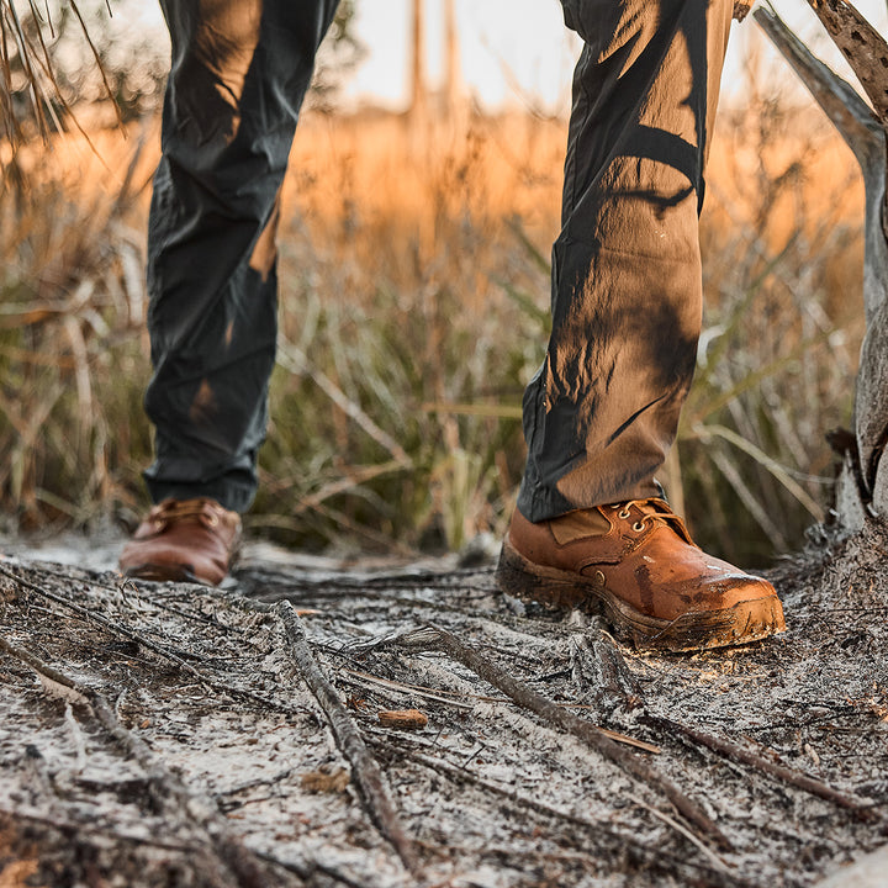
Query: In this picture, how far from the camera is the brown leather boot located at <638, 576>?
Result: 48.0 inches
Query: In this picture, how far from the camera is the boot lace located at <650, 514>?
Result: 49.5 inches
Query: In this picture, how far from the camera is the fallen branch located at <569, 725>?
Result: 40.0 inches
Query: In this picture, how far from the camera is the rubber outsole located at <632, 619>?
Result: 47.9 inches
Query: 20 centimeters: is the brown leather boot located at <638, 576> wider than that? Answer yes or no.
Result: No
